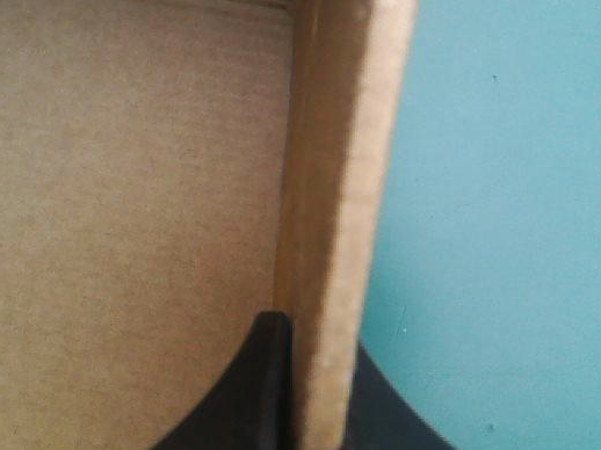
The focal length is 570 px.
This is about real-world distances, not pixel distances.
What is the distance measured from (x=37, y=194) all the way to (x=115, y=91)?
3.8 centimetres

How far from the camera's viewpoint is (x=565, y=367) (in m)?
0.284

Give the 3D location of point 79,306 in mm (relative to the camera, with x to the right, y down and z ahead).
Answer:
(-67, 25, 175)

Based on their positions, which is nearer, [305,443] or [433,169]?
[305,443]

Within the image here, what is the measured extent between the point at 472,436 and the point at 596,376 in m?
0.066

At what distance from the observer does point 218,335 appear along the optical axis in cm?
17.7

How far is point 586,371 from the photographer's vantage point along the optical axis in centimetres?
28.4

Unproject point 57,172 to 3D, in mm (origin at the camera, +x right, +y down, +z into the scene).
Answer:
(-71, -16, 168)

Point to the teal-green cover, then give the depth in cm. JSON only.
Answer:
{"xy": [528, 184], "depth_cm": 29.0}

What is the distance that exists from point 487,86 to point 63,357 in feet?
0.765

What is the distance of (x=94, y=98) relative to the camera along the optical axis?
0.165 metres

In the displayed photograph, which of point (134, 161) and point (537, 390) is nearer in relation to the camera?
point (134, 161)

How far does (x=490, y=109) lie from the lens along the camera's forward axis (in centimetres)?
29.3

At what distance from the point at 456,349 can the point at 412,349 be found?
2.1cm

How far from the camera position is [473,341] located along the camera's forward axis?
11.33 inches

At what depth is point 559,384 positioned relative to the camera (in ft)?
0.932

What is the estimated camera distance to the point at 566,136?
0.290 m

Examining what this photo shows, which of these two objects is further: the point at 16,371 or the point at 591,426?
the point at 591,426
